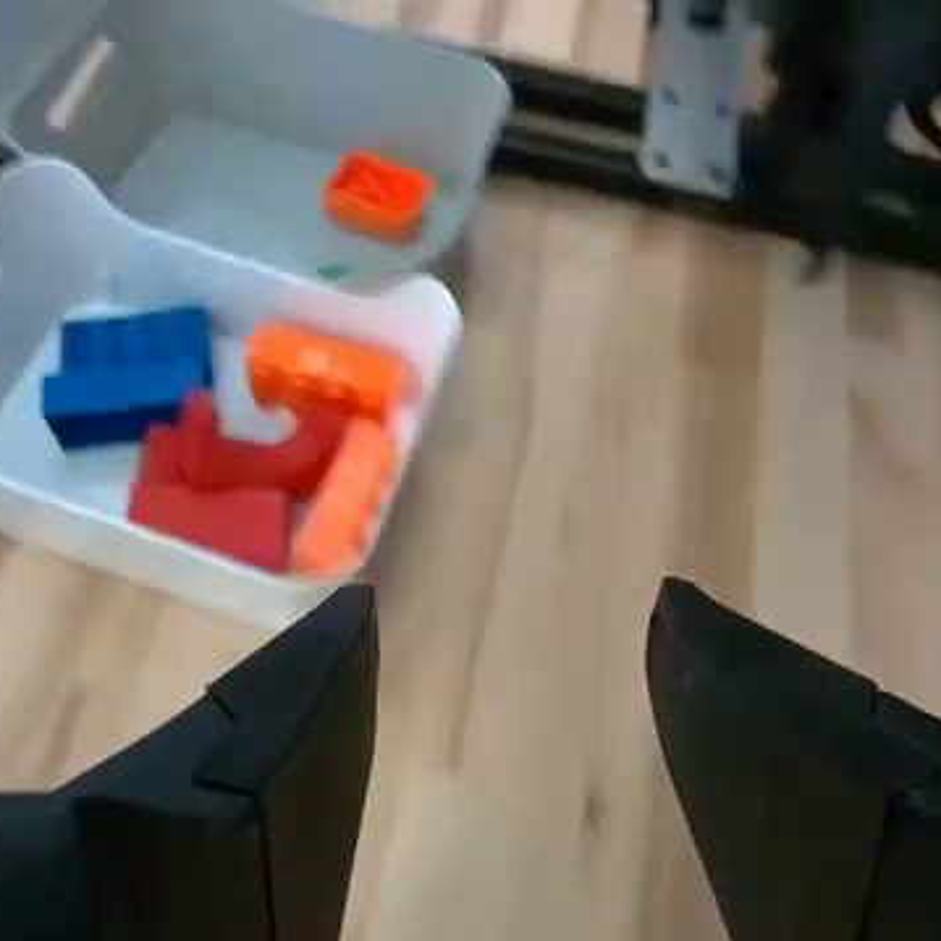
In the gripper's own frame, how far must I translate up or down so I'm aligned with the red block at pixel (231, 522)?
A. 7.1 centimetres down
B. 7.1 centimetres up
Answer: A
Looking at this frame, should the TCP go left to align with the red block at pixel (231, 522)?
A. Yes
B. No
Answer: A
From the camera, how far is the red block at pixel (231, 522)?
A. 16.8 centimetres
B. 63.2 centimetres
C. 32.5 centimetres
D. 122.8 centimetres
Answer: C
